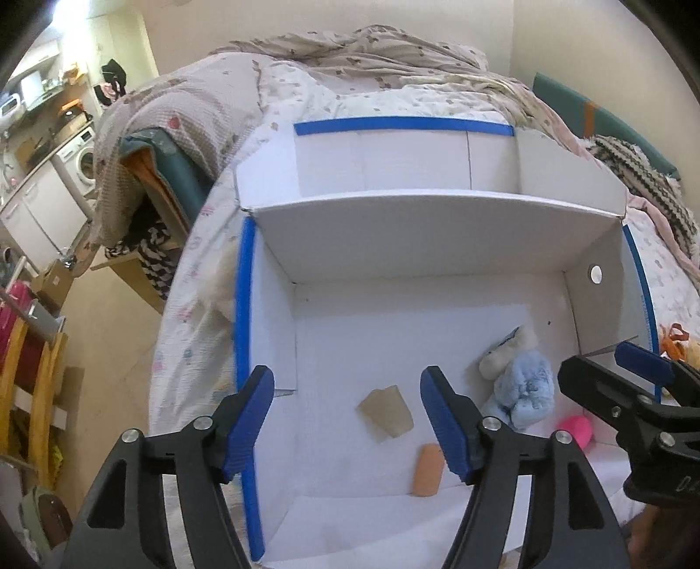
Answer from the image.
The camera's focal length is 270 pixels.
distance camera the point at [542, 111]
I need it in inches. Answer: Maybe 23.3 in.
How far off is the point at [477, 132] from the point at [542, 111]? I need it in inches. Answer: Around 28.1 in, point to point.
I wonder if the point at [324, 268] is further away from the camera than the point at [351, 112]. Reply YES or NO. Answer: NO
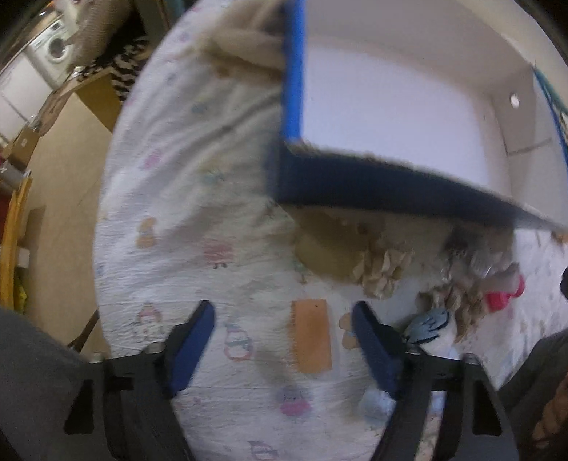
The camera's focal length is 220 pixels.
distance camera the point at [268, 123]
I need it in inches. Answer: Maybe 7.3 in.
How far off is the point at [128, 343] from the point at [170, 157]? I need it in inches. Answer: Around 6.2 in, point to point.
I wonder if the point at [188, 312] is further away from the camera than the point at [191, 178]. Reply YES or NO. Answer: NO
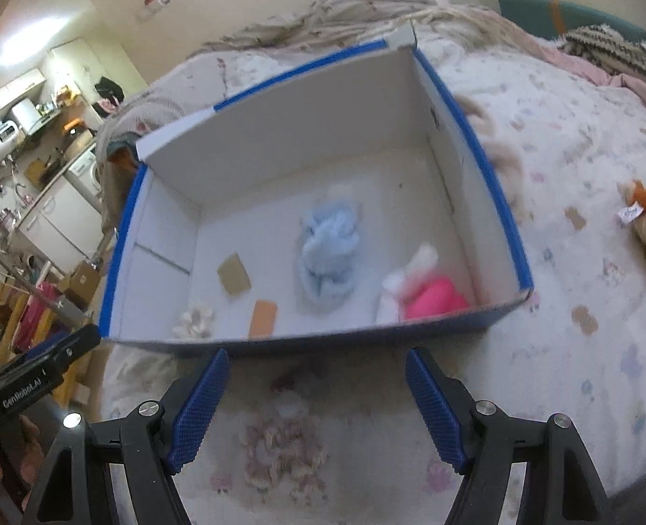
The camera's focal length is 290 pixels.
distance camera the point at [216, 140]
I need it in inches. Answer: Maybe 11.2 in.
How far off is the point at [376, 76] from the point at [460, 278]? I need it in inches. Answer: Around 7.8 in, point to point.
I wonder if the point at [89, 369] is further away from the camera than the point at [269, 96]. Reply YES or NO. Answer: YES
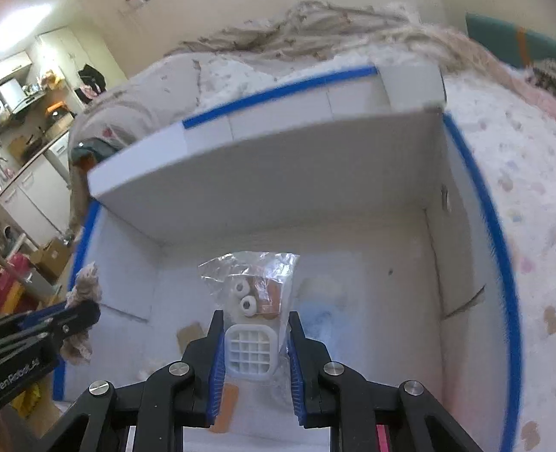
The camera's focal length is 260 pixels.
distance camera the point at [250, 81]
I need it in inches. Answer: Maybe 34.0 in.
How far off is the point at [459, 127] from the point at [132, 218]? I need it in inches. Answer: Around 12.6 in, point to point.
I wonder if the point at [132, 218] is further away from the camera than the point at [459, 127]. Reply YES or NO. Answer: YES
